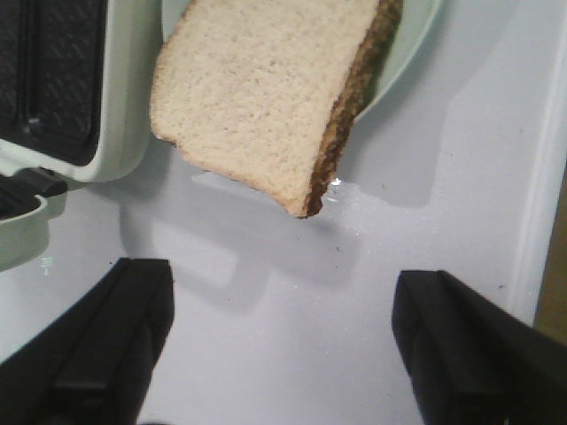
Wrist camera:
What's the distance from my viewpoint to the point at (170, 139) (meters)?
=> 0.250 meters
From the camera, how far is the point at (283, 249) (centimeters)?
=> 25.0 centimeters
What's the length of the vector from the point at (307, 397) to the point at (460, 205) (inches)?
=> 5.4 inches
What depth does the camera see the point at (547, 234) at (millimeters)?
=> 165 millimeters
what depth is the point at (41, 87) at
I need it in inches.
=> 12.6 inches
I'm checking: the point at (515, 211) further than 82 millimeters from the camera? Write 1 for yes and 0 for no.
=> 1
